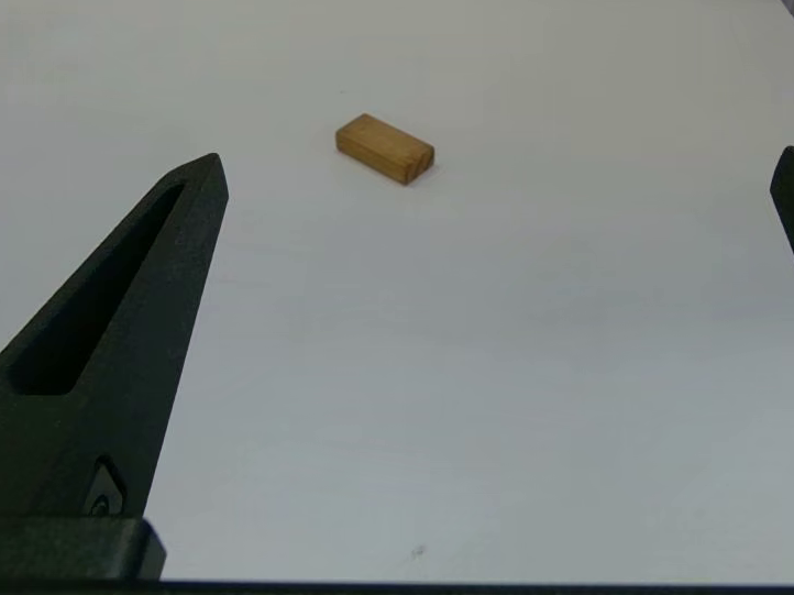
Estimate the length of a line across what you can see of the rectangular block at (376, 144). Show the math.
True span ≈ 5.9 cm
Endpoints: (343, 127), (425, 169)
Apparent span = √((425 − 343)² + (169 − 127)²) = 92 px
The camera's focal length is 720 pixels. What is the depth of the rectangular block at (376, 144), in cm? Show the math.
Distance = focal length × true span / apparent span = 720 × 5.9 / 92 = 46.2 cm
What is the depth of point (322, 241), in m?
0.40
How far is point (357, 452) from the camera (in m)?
0.30
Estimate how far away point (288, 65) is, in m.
0.54
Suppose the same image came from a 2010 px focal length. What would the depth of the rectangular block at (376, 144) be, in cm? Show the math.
Distance = focal length × true span / apparent span = 2010 × 5.9 / 92 = 128.9 cm
